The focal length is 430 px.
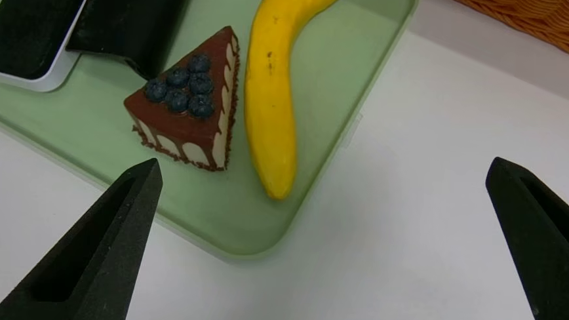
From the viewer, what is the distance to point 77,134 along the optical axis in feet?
1.056

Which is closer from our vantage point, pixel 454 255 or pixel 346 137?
pixel 454 255

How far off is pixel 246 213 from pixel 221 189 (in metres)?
0.026

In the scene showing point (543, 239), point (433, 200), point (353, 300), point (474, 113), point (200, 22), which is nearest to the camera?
point (543, 239)

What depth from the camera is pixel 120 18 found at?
312 millimetres

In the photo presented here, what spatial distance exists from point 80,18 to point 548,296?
34.0cm

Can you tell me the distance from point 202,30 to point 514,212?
304 millimetres

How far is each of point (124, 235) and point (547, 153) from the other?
1.020 feet

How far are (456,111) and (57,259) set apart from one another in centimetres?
30.0

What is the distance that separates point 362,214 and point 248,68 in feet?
0.419

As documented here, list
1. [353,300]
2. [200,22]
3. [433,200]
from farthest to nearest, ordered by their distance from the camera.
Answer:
[200,22]
[433,200]
[353,300]

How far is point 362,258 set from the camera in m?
0.284

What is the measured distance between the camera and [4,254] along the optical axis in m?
0.293

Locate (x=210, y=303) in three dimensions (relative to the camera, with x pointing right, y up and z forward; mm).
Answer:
(-49, -95, 276)

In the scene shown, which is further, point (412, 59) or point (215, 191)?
point (412, 59)

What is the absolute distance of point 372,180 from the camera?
0.996ft

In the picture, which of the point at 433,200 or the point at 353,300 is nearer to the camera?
the point at 353,300

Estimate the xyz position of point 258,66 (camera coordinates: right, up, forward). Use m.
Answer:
(-0.018, 0.063, 0.293)

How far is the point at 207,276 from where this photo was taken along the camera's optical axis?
0.928ft

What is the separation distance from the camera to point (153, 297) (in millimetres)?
279

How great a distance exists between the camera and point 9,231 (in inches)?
11.76

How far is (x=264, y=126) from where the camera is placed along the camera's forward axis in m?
0.281

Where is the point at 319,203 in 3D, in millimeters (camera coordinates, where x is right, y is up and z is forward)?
(25, -31, 299)
